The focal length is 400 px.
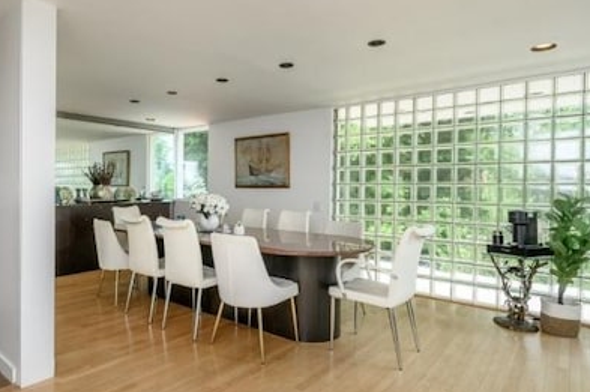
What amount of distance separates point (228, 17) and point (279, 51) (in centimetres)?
77

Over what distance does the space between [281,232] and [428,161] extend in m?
1.81

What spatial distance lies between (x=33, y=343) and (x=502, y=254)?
3665 millimetres

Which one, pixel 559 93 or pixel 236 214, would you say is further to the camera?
pixel 236 214

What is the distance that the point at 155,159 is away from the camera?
7.40 meters

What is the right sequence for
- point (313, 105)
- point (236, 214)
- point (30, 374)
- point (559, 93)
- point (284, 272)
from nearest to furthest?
1. point (30, 374)
2. point (284, 272)
3. point (559, 93)
4. point (313, 105)
5. point (236, 214)

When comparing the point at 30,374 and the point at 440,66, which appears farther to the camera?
the point at 440,66

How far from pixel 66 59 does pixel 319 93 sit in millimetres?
2692

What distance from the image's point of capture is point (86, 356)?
2579 mm

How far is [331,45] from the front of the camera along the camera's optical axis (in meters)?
3.13

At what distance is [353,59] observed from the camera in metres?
3.49

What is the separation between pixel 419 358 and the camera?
2.97 metres

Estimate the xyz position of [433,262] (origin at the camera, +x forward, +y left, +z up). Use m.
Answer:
(4.65, -1.46, -0.72)

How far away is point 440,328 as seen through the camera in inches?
144

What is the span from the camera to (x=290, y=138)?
19.1 feet

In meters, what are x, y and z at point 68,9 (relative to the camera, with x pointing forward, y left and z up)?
(2.25, 1.39, 1.14)

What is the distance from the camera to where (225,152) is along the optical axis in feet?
21.4

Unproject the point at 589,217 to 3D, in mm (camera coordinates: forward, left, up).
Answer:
(3981, -2559, -182)

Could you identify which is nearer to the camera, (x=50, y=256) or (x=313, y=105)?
(x=50, y=256)

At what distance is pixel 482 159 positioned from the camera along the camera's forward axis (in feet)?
14.3

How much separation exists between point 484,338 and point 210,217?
2.55m

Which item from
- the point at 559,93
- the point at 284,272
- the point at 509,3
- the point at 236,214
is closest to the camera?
the point at 509,3

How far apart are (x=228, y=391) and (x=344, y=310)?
6.49 ft
